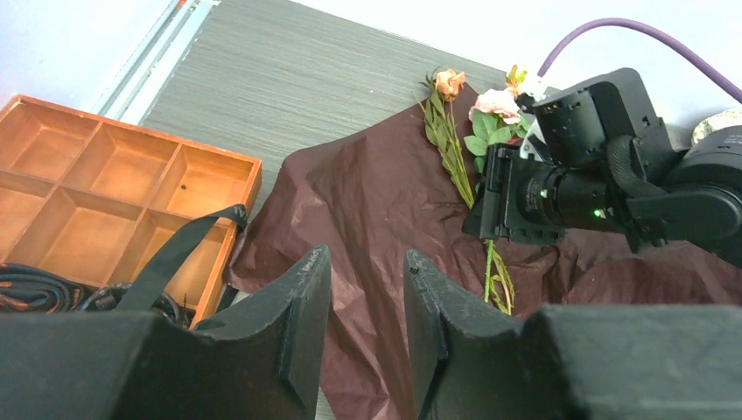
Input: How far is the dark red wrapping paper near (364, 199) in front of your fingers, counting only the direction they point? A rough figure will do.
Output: That'd be 23 cm.
